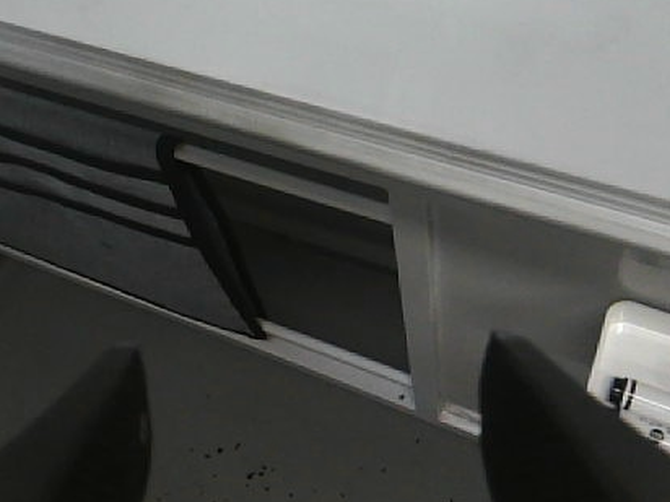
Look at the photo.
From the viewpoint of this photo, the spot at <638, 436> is 0.089 meters away.
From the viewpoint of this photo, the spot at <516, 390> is 0.101 meters away.
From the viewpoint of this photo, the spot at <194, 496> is 1.081 meters away.
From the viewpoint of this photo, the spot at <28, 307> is 1.270 meters away.
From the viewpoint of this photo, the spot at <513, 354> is 0.107 meters away.
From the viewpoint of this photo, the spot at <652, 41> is 0.239 meters away.
